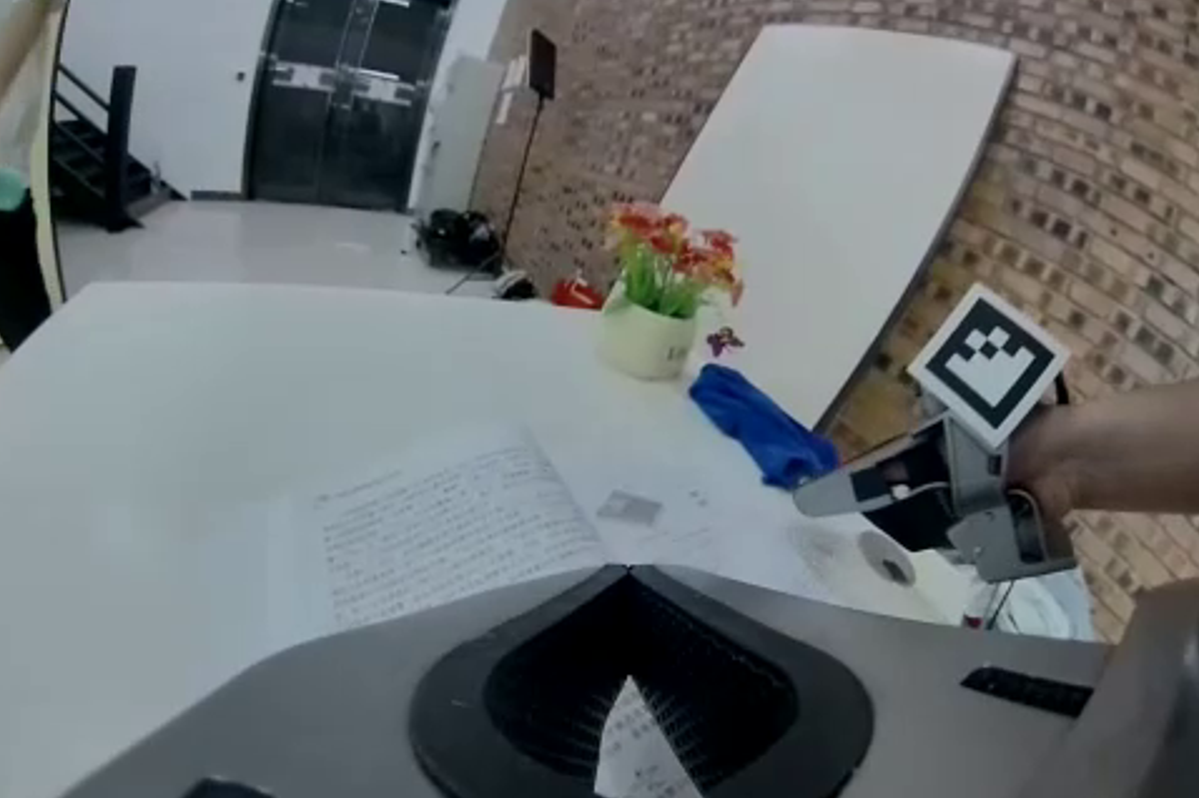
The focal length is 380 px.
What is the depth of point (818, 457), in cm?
37.2
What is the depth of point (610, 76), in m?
1.857
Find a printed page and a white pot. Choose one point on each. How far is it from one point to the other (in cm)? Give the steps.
Printed page: pixel (470, 515), depth ≈ 20.8 cm
White pot: pixel (648, 345), depth ≈ 42.4 cm
Gap in the image plane ≈ 17.0 cm
Depth gap = 42.4 - 20.8 = 21.6 cm
Straight-line distance = √(gap in the image plane² + depth gap²) = √(17.0² + 21.6²) = 27.5 cm
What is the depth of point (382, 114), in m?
3.429
